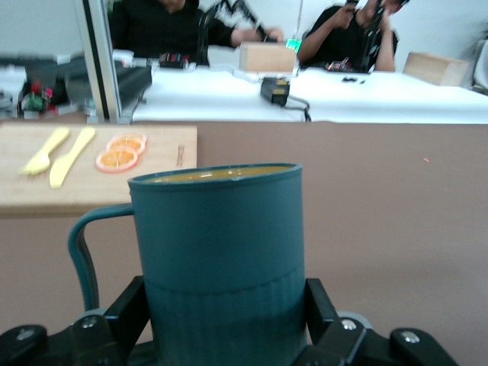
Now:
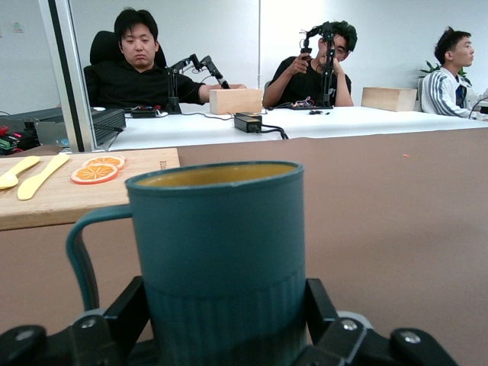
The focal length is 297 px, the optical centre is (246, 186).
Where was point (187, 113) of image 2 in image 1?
[215, 68]
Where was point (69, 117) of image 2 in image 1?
[96, 87]
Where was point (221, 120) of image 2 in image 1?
[248, 82]
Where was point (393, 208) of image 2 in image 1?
[389, 234]
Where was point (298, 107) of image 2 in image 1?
[333, 70]
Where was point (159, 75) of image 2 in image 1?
[190, 16]
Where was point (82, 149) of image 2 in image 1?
[107, 117]
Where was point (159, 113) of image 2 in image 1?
[187, 66]
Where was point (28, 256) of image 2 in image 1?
[59, 251]
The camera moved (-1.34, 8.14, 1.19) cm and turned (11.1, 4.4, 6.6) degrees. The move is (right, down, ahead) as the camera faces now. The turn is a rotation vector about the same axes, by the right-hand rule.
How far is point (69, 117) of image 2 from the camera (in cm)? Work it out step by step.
Same point in image 1: (96, 87)
Lens distortion: small
With the camera's turn undone = (96, 87) rotated by (-11.1, -4.4, -6.6) degrees = (66, 164)
Shift in y = 164 - 117 = 47 px
Pixels from centre = 164 - 186 = -22 px
Depth = (focal length × move down - pixels from centre × move ahead) / shift = (297 × 8.14 - (-22) × 1.19) / 47 = (2417.58 - (-26.18)) / 47 = 2443.76 / 47 = 52.0 cm
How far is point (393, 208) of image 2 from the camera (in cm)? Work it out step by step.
Same point in image 1: (389, 234)
Lens distortion: small
With the camera's turn undone = (389, 234) rotated by (-11.1, -4.4, -6.6) degrees = (375, 277)
Shift in y = 277 - 208 = 69 px
Pixels from centre = 277 - 186 = 91 px
Depth = (focal length × move down - pixels from centre × move ahead) / shift = (297 × 8.14 - 91 × 1.19) / 69 = (2417.58 - 108.29) / 69 = 2309.29 / 69 = 33.5 cm
